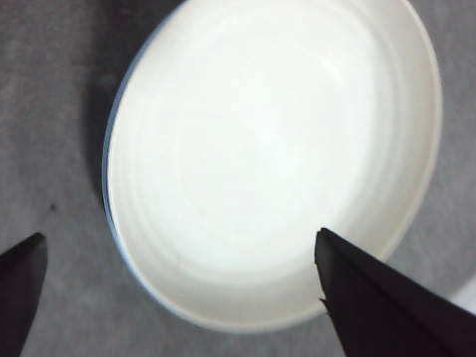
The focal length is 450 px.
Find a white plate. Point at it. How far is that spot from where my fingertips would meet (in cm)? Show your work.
Where the fingertips would meet: at (186, 243), depth ≈ 12.3 cm
White plate: at (275, 135), depth ≈ 26.1 cm
Forward = object depth − fingertip depth = 26.1 − 12.3 = 13.8 cm
Right of the fingertips ≈ 5.2 cm
Down from the fingertips ≈ -3.0 cm
Straight-line distance = √(forward² + right² + down²) = √(13.8² + 5.2² + (-3.0)²) = 15.0 cm
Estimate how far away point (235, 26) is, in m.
0.231
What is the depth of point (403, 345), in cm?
8.2
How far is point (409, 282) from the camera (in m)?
0.092
